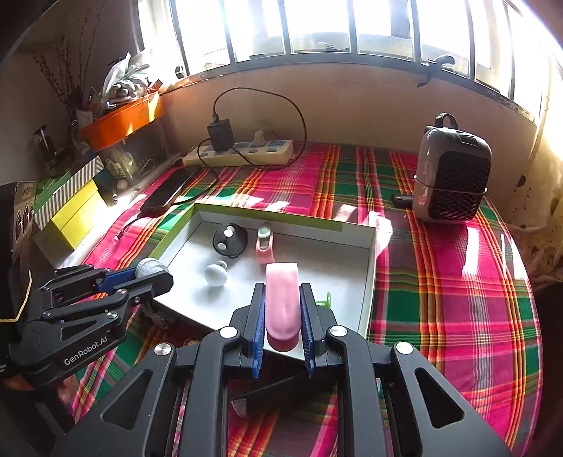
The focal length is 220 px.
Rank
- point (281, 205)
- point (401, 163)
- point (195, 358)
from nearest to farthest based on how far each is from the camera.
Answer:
1. point (195, 358)
2. point (281, 205)
3. point (401, 163)

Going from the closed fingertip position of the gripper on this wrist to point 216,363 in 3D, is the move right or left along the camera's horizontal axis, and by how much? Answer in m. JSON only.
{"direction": "left", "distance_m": 0.022}

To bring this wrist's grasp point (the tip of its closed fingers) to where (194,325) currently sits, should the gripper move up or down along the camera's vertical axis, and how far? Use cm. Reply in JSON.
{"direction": "down", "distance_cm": 4.8}

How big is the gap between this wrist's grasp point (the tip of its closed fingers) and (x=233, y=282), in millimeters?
115

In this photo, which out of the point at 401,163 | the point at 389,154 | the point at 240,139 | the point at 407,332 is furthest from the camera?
the point at 240,139

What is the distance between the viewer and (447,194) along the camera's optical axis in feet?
0.68

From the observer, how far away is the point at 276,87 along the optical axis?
1.332 feet

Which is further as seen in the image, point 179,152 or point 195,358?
point 179,152

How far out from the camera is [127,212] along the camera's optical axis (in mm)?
378

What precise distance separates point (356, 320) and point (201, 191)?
1.100 feet

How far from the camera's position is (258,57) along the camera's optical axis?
36.8cm

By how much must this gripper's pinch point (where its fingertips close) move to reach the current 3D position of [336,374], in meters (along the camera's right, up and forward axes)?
(0.020, -0.015, -0.063)

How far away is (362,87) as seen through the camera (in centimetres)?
35.0

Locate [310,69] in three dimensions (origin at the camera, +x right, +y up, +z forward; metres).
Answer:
(0.064, 0.352, 0.357)

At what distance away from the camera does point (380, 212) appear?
0.930ft

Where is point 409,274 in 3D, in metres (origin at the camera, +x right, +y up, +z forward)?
(0.144, -0.042, 0.207)

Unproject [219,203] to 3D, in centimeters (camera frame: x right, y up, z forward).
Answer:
(-9.8, 5.2, 33.8)

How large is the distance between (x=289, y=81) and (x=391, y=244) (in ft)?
1.30

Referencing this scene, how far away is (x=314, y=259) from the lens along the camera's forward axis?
23.8 cm

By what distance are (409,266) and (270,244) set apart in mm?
161

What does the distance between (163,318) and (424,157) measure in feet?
1.14

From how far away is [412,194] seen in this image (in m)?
0.29

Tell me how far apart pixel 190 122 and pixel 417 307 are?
0.65 meters

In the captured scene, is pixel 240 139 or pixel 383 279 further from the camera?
pixel 240 139

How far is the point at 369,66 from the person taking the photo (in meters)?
0.31

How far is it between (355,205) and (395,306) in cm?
16.2

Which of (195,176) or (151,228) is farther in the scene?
(195,176)
